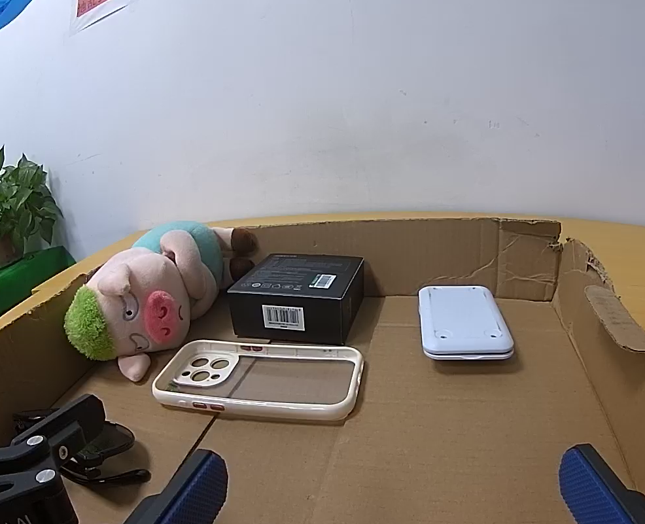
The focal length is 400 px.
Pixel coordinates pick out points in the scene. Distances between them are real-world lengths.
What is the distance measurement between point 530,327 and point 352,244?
19.0cm

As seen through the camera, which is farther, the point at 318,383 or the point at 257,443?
the point at 318,383

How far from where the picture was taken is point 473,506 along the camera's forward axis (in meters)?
0.158

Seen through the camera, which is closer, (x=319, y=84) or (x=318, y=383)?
(x=318, y=383)

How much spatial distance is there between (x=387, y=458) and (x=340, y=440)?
0.032 meters

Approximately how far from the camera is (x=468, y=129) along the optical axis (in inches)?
30.02

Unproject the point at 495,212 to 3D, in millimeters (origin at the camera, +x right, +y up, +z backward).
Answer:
(362, 114, -803)

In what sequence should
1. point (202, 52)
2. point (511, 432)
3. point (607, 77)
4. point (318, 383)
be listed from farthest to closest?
1. point (202, 52)
2. point (607, 77)
3. point (318, 383)
4. point (511, 432)

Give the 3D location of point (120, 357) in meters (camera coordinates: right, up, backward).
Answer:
(-0.177, -0.073, -0.311)

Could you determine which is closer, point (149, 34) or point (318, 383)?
point (318, 383)

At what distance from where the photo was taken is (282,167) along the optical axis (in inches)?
35.11

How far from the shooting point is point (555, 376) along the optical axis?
0.242m

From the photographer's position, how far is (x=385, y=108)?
79.3 centimetres

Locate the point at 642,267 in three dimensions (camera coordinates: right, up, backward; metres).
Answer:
(0.459, 0.012, -0.454)

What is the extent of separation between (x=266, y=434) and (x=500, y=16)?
2.770 ft

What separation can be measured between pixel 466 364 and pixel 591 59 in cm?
76.7

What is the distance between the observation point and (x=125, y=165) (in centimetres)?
98.8

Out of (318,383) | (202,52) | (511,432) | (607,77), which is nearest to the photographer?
(511,432)

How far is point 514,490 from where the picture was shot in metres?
0.161

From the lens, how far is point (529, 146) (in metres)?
0.738

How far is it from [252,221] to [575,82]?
2.494ft

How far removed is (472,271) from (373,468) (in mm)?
244

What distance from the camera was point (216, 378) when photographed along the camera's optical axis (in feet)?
0.961
